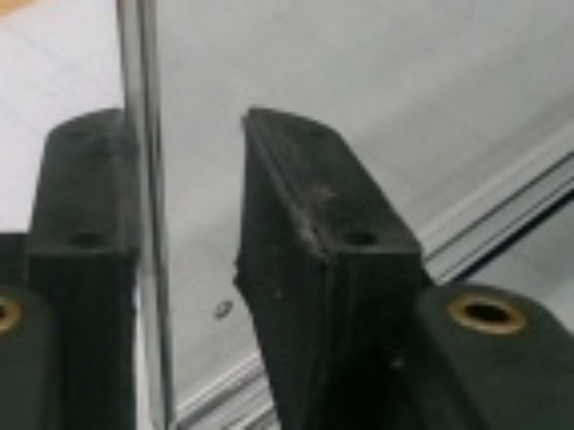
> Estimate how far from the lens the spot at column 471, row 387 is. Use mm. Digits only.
70
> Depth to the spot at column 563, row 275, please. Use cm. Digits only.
20.4
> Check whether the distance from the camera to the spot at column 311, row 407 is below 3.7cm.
nope
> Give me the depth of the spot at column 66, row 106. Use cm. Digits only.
27.6
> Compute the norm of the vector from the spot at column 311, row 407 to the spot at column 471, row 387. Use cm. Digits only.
2.2
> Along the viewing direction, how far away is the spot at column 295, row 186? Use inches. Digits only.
3.7
